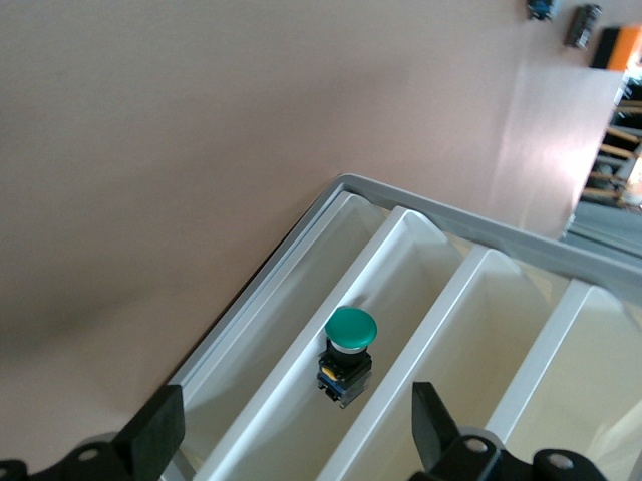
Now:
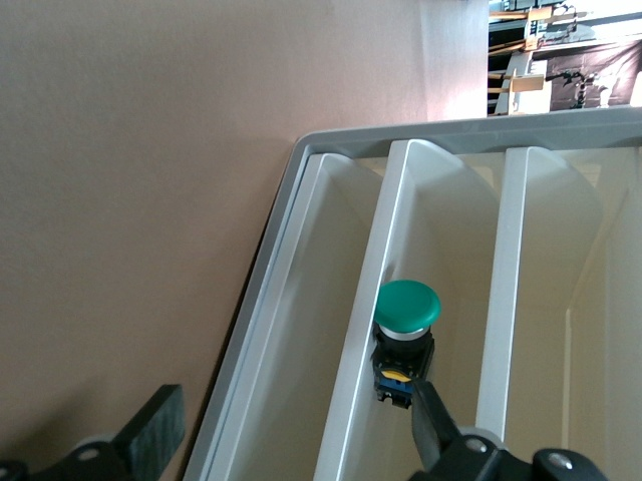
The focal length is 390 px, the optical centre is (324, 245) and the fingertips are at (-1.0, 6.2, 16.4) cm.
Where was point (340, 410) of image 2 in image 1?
[276, 377]
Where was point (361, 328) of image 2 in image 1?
[312, 330]
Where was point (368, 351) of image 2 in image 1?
[314, 348]
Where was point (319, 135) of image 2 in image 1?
[354, 178]
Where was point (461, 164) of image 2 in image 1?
[446, 240]
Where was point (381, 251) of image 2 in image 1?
[350, 281]
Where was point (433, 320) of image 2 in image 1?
[366, 344]
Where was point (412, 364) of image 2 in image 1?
[344, 370]
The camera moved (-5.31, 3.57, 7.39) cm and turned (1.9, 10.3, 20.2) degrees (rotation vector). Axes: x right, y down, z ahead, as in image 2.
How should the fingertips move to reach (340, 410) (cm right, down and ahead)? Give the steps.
In image 1: (276, 377)
Lens distortion: small
Corrected for the turn = (276, 377) rotated by (-1.9, -10.3, -20.2) degrees = (257, 417)
Parallax in x = 257 - 340 = -83 px
Pixels from centre = 257 - 324 = -67 px
Depth = (focal length · move right - pixels from centre · move ahead) / parallax = (390 · (-5.31) - (-67) · 7.39) / (-83) = (-2070.9 - (-495.13)) / (-83) = -1575.77 / (-83) = 19.0 cm
Right of the camera = (x - centre x) · depth / focal length = (340 - 324) · 19.0 / 390 = 0.8 cm
Down from the camera = (y - centre y) · depth / focal length = (410 - 245) · 19.0 / 390 = 8.0 cm
Offset = (right, down, depth) - fingertips = (0.8, 8.0, 19.0) - (-1.0, 6.2, 16.4) = (1.8, 1.8, 2.6) cm
Between the fingers? no
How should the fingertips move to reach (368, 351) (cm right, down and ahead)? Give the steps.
In image 1: (314, 348)
Lens distortion: small
Corrected for the turn = (314, 348) rotated by (-1.9, -10.3, -20.2) degrees = (284, 373)
Parallax in x = 284 - 368 = -84 px
Pixels from centre = 284 - 324 = -40 px
Depth = (focal length · move right - pixels from centre · move ahead) / parallax = (390 · (-5.31) - (-40) · 7.39) / (-84) = (-2070.9 - (-295.6)) / (-84) = -1775.3 / (-84) = 21.1 cm
Right of the camera = (x - centre x) · depth / focal length = (368 - 324) · 21.1 / 390 = 2.4 cm
Down from the camera = (y - centre y) · depth / focal length = (351 - 245) · 21.1 / 390 = 5.7 cm
Offset = (right, down, depth) - fingertips = (2.4, 5.7, 21.1) - (-1.0, 6.2, 16.4) = (3.4, -0.5, 4.7) cm
Between the fingers? no
